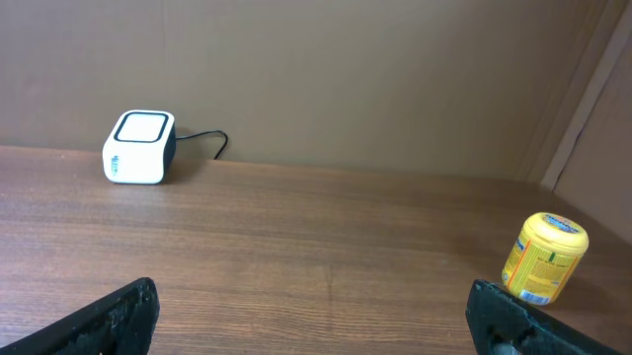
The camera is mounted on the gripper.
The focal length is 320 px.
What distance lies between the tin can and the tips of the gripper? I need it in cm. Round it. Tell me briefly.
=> About 33 cm from the tin can.
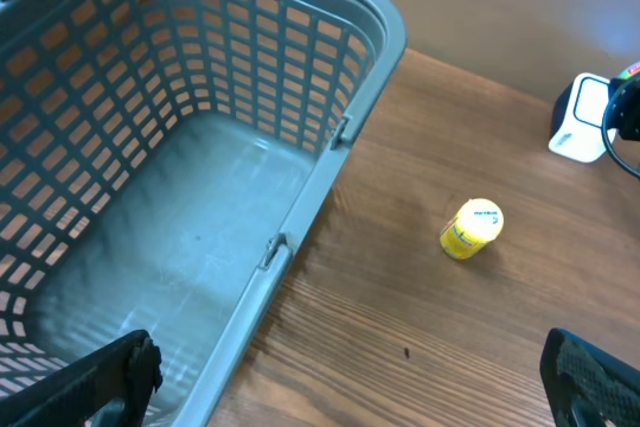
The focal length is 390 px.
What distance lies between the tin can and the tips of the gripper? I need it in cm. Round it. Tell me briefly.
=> About 42 cm from the tin can.
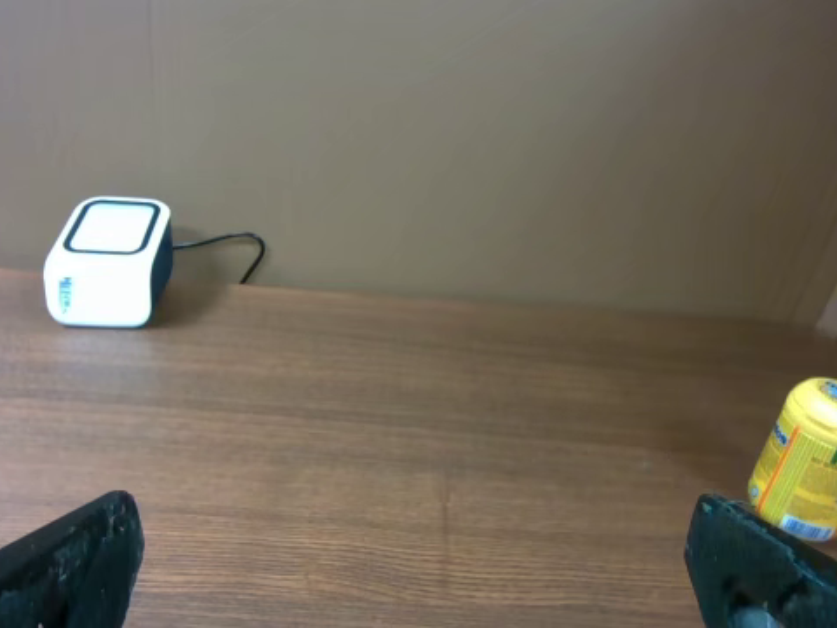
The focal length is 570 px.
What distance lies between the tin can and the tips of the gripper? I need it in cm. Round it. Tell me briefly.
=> About 33 cm from the tin can.
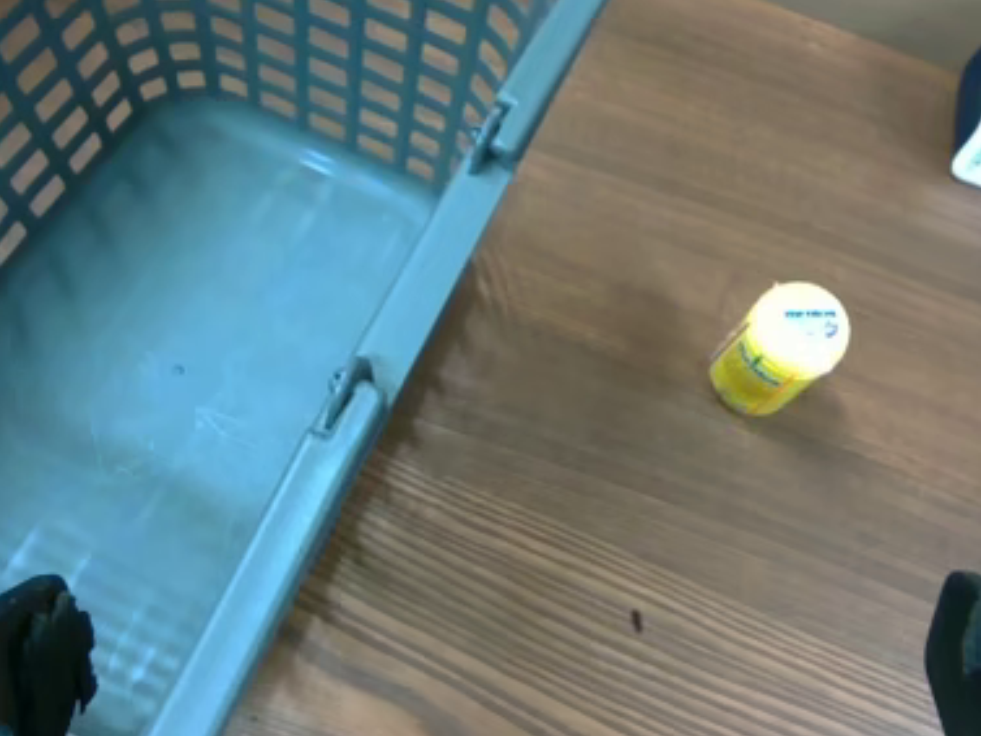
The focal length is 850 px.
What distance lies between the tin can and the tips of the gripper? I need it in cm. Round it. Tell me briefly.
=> About 42 cm from the tin can.
